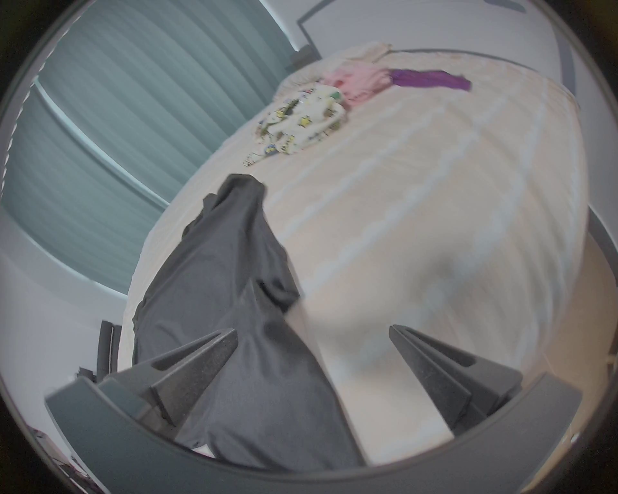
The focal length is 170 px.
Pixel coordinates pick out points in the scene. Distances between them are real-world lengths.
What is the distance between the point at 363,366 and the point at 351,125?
13.45 inches

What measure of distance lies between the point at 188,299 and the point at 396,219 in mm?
323

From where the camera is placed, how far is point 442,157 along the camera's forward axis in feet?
0.453

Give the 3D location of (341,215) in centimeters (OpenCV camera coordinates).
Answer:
(3.5, -3.3, 17.2)

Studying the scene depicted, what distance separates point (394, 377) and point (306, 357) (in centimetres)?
6.4

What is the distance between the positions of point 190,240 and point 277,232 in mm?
247

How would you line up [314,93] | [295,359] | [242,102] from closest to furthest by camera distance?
[295,359], [314,93], [242,102]

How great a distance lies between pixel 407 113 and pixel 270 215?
0.915ft

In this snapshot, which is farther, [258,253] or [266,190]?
[266,190]

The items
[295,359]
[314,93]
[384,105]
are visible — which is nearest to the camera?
[295,359]

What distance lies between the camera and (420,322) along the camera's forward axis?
0.094 m

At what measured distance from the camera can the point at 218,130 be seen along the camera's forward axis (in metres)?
1.131

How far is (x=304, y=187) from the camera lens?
0.740 feet

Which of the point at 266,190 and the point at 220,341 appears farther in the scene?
the point at 266,190

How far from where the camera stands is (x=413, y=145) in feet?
0.545

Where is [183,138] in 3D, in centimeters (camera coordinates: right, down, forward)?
(-103.6, -90.0, 102.4)

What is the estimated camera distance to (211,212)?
29.3cm

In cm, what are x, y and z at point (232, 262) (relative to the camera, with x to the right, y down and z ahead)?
(-10.5, 2.1, 21.7)

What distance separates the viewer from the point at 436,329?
8.6cm

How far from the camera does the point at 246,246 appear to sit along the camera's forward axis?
0.217m

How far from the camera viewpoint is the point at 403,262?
119 millimetres

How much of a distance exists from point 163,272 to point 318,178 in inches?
17.12

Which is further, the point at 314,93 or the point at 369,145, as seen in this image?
the point at 314,93
